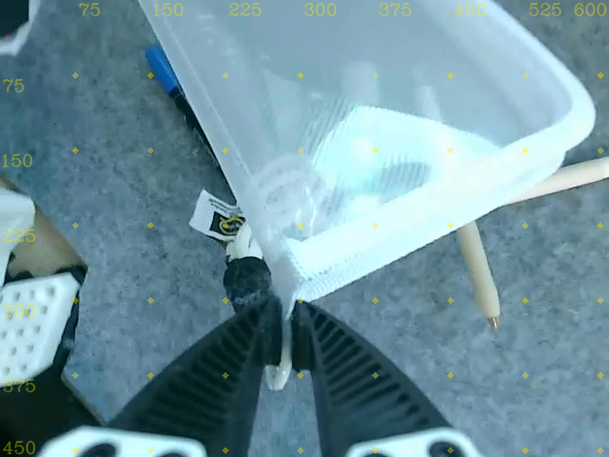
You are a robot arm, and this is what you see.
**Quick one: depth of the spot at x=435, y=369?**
Somewhere near 24.4 centimeters.

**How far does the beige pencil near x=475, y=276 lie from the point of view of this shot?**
Around 22.0 centimeters.

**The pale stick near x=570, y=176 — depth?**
Around 23.4 centimeters.

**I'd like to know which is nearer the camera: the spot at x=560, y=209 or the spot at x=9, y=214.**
The spot at x=9, y=214 is nearer.

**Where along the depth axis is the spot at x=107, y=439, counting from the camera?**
Roughly 7.1 centimeters from the viewpoint.

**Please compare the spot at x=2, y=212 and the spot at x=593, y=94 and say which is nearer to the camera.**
The spot at x=2, y=212 is the nearer one.

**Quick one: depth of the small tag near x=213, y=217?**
It's roughly 23.7 centimeters from the lens.

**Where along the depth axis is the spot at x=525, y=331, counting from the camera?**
Around 24.4 centimeters.

